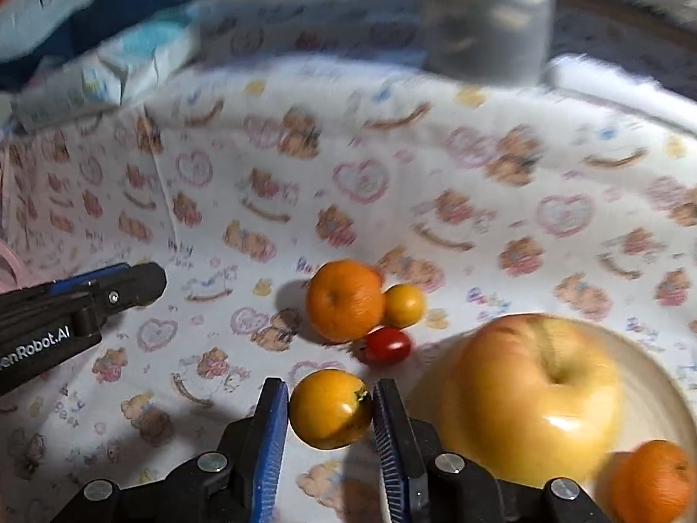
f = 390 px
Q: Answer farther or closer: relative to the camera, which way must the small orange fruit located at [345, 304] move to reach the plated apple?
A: Closer.
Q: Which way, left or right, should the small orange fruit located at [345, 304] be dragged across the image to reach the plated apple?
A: Right.
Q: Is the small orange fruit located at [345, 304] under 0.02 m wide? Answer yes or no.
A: No.
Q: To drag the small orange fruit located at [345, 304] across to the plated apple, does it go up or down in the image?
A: Down.
